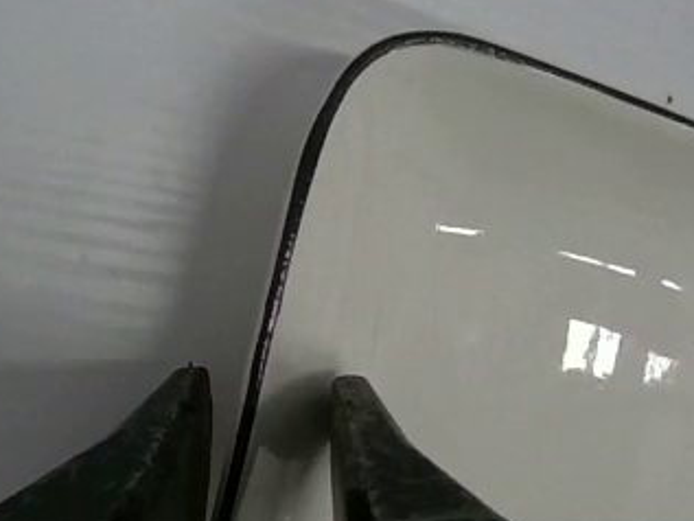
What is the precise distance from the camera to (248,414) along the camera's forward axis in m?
0.148

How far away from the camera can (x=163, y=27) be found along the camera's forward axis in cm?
14.8

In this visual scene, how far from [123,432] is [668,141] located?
0.410 feet

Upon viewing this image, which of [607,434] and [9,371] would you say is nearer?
[9,371]

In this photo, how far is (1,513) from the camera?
83 mm

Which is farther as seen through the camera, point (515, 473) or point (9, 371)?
point (515, 473)

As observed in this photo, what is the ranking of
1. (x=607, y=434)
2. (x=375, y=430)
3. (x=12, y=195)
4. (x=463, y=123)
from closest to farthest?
(x=375, y=430) → (x=12, y=195) → (x=463, y=123) → (x=607, y=434)

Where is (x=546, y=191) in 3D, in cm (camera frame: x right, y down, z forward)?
(3.8, -1.3, 16.8)

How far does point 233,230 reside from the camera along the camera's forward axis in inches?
6.08

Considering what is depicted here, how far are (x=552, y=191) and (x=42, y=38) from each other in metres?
0.097

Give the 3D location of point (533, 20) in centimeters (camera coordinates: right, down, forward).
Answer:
(3.8, -4.9, 18.0)

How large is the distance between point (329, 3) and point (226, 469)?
0.087 meters

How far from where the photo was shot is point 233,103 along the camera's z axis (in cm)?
15.4

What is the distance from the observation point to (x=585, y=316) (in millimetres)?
175

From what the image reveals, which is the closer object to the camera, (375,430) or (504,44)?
(375,430)

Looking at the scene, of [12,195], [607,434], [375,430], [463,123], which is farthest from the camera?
[607,434]

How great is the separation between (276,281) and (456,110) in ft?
0.149

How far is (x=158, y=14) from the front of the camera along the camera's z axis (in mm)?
148

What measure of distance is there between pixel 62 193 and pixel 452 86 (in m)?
0.071

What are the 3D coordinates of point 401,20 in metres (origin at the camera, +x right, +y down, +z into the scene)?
(0.010, -0.046, 0.167)

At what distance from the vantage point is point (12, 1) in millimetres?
138

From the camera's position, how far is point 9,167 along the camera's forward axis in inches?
5.45

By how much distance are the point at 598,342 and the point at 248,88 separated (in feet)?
0.283
